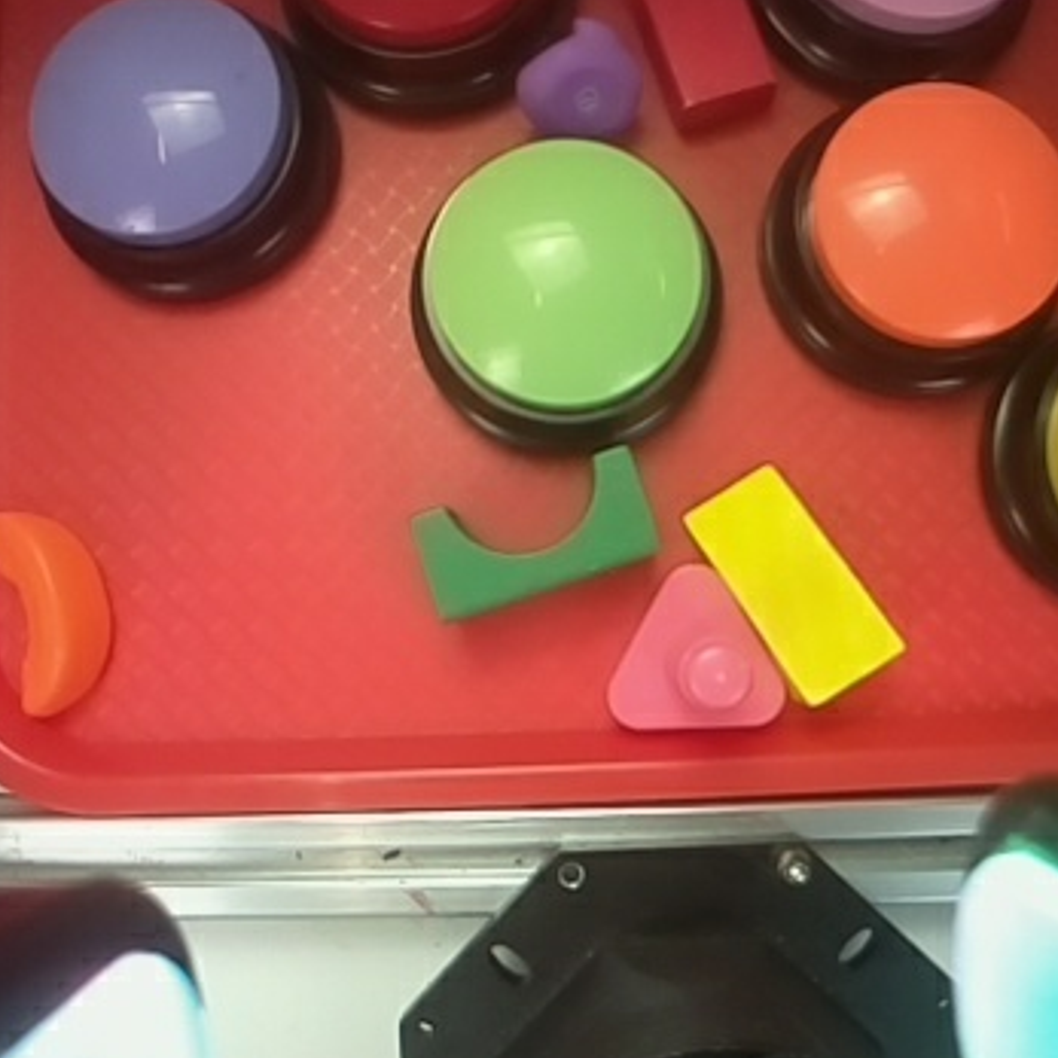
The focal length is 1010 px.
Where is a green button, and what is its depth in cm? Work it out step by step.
Position in the image: (565, 269)
Edges: (466, 375), (662, 178)
Span in pixels = √((662 - 466)² + (375 - 178)²) = 278 px
True span ≈ 7.2 cm
Depth = focal length × true span / span in pixels = 1010 × 7.2 / 278 = 26.2 cm
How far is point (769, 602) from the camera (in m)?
0.275
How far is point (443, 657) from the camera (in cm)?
28.6
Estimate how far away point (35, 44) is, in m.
0.291
